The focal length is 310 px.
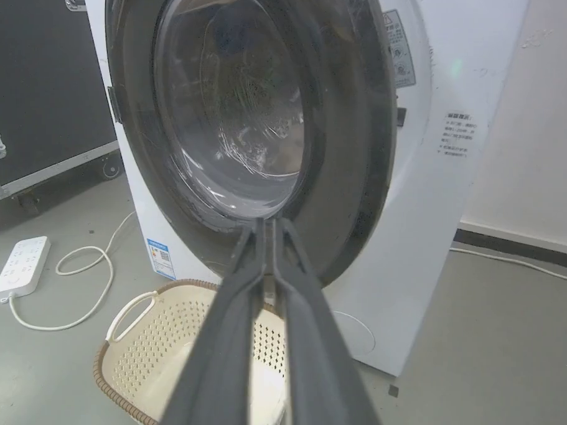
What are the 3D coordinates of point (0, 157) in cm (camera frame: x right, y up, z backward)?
(-89.4, 17.5, -87.5)

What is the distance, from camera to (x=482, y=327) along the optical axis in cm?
69.6

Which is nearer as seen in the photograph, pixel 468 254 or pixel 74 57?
pixel 468 254

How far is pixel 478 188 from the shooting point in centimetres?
86.5

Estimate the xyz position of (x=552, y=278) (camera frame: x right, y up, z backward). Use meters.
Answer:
(0.710, -0.174, -0.824)

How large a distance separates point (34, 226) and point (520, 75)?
151.1 centimetres

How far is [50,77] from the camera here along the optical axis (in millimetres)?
963

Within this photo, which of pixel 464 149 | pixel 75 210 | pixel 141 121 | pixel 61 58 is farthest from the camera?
pixel 75 210

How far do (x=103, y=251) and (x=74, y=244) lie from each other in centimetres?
13.6

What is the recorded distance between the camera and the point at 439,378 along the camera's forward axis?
0.596 meters

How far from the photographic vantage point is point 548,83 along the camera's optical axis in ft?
2.278

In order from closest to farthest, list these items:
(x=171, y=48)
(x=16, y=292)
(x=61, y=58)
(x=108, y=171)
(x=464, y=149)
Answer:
1. (x=464, y=149)
2. (x=171, y=48)
3. (x=16, y=292)
4. (x=61, y=58)
5. (x=108, y=171)

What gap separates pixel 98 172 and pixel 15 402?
39.61 inches

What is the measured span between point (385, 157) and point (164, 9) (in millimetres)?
371

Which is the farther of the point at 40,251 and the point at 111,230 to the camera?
the point at 111,230

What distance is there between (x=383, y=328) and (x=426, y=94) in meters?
0.370

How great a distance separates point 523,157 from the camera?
0.781 meters

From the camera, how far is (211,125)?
51.2 centimetres

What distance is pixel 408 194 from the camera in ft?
1.282

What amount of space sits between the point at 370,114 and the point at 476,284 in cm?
75.4

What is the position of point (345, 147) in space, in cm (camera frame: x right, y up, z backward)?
(5.4, 5.9, -27.6)

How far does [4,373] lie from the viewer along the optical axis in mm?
566

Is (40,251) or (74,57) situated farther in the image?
(74,57)
